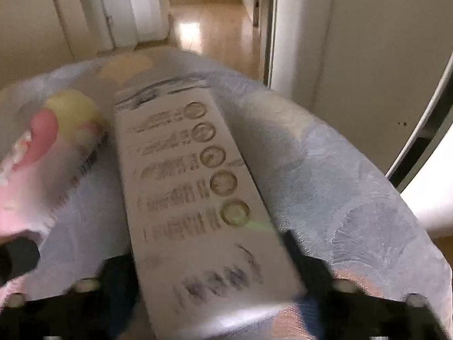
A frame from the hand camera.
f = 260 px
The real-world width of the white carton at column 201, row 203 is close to 5.5 cm.
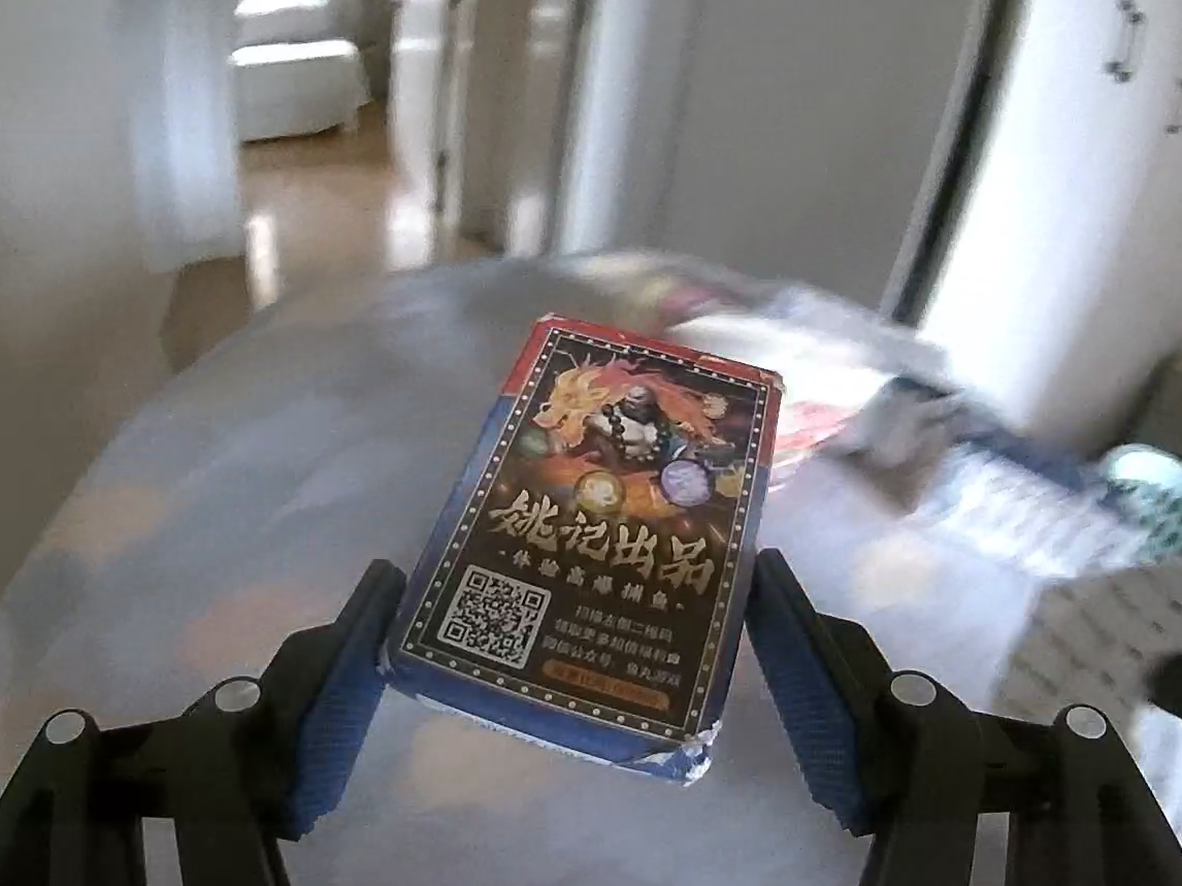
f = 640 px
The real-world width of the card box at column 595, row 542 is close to 5.8 cm.
